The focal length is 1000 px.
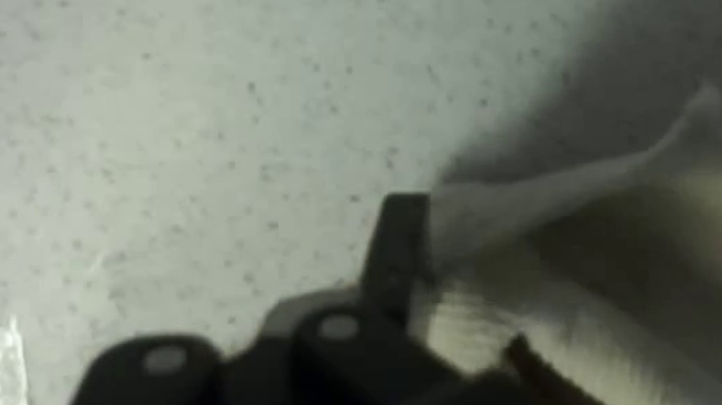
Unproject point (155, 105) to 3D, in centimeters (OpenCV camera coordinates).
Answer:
(-4.1, -2.0, 21.1)

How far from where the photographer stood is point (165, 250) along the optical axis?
22.7cm

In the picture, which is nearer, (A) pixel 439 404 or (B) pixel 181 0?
(A) pixel 439 404

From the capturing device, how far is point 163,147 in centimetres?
21.5

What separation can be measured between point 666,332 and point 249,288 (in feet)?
0.296

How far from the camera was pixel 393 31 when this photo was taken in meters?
0.189

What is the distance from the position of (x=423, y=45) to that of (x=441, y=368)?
94mm

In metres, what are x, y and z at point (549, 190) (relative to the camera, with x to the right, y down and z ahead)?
(0.036, -0.002, 0.187)

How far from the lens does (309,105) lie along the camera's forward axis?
0.202 metres

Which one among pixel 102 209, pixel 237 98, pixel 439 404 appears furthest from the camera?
pixel 102 209

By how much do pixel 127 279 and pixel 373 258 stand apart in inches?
4.39

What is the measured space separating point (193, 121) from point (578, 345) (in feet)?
0.295

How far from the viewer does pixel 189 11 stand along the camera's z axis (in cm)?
19.9

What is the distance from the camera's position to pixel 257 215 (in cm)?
21.7

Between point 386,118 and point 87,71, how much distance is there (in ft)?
0.205

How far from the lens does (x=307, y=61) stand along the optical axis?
0.647 ft

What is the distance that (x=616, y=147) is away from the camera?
0.188 meters

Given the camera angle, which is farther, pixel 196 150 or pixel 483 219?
pixel 196 150

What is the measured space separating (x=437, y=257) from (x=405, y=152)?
26mm

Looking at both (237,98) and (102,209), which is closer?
(237,98)

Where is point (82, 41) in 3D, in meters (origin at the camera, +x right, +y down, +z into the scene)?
(-0.055, -0.033, 0.209)

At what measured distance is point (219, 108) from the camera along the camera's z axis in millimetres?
207

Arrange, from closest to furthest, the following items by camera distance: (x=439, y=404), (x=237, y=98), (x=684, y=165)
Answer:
(x=439, y=404)
(x=684, y=165)
(x=237, y=98)
